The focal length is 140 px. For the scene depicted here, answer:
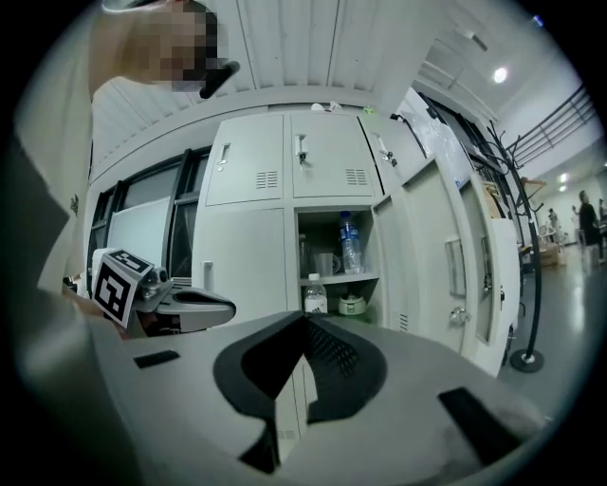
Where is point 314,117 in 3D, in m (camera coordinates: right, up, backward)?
(0.044, 0.515, -0.479)

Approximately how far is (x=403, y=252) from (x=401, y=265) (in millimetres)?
41

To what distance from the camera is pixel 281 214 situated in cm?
40.1

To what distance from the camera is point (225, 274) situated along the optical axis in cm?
36.0

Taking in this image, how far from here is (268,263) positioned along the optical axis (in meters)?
0.374

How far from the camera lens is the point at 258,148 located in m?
0.444

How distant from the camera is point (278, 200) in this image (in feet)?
1.339

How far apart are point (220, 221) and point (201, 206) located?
0.101 m

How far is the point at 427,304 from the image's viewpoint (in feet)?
0.734

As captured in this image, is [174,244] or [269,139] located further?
[174,244]

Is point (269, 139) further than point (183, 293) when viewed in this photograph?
Yes

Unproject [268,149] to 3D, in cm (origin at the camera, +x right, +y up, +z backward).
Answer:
(-12.2, 32.4, -44.3)

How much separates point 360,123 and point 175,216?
5.357 feet

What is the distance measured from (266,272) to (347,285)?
15.87 inches

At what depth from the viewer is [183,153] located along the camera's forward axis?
126.5 cm

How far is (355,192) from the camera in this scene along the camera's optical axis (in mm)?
419

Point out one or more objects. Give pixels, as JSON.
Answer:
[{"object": "upright water bottle", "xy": [348, 244]}]

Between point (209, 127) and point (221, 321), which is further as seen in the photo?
point (209, 127)
